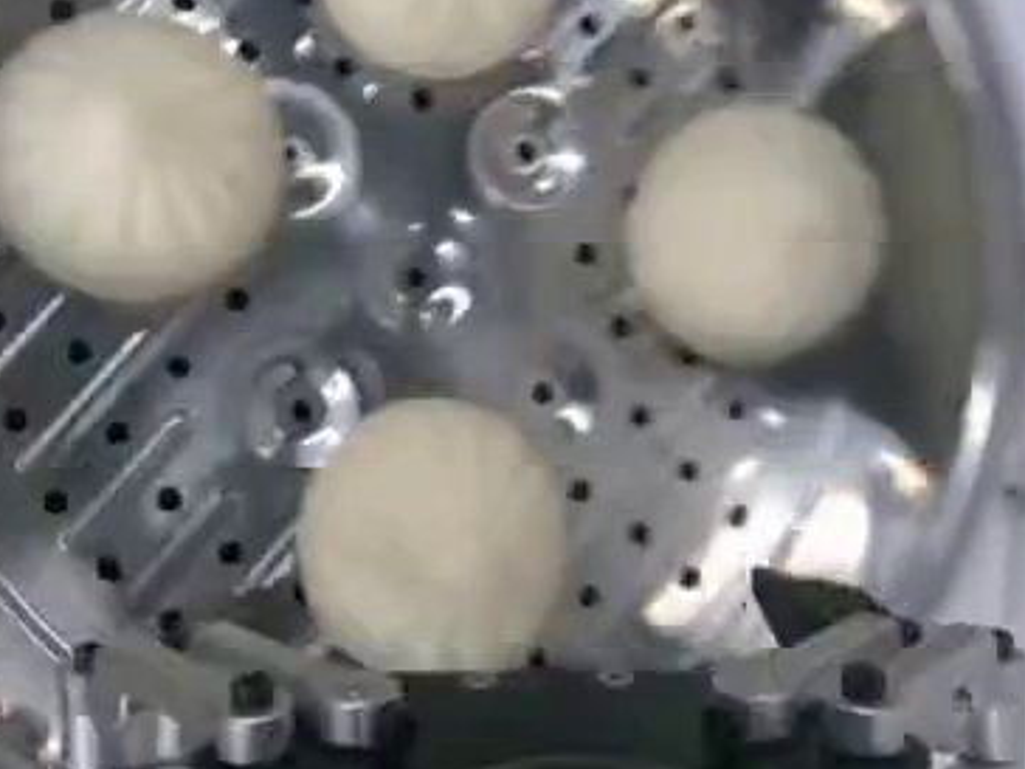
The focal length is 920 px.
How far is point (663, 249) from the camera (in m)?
0.263
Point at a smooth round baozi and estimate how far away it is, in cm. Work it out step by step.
Location: (128, 130)
Endpoints: (107, 299), (154, 22)
Size in the image = sqrt((154 - 107)^2 + (299 - 22)^2) = 281 px
Actual size: about 7.1 cm
Distance from the camera = focal length * actual size / size in the image = 920 * 7.1 / 281 = 23.2 cm
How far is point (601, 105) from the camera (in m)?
0.286
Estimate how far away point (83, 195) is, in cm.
21.5
